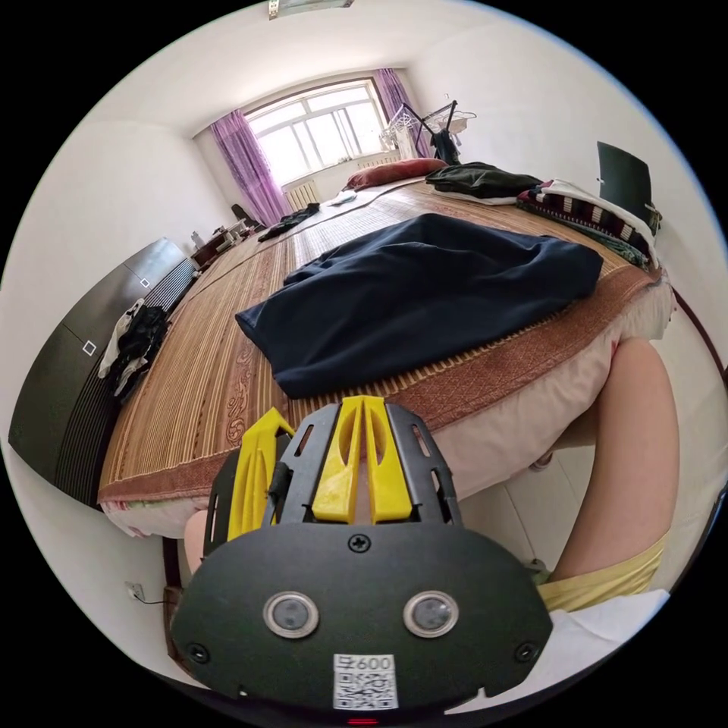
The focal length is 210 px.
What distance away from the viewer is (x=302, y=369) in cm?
35.7

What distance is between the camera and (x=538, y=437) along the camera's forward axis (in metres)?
0.268

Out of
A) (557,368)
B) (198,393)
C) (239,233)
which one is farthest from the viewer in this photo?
(239,233)

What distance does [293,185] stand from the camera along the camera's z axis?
345.9 centimetres

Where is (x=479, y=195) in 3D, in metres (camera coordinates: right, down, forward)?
(0.452, -0.706, 0.604)

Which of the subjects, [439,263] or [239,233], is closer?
[439,263]

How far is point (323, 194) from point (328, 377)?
5.308m

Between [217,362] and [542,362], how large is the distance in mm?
754

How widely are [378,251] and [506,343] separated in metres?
0.299

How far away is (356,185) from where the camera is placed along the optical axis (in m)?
1.516

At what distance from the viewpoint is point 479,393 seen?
10.71 inches

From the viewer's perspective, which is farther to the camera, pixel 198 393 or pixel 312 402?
pixel 198 393

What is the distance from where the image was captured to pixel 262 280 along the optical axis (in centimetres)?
79.8

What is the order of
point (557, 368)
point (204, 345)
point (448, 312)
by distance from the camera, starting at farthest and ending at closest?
point (204, 345)
point (448, 312)
point (557, 368)

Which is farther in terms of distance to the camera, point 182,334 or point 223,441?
point 182,334

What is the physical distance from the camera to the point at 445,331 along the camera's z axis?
1.114 ft

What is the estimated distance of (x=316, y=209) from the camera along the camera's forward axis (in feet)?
4.915

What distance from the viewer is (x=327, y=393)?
35.3 centimetres

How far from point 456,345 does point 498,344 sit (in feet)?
0.236

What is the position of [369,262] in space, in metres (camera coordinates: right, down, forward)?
(0.008, -0.218, 0.391)

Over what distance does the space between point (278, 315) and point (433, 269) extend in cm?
34.0

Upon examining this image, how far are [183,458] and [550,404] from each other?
0.724 metres

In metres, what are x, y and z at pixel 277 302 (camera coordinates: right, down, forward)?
(-0.199, -0.161, 0.449)
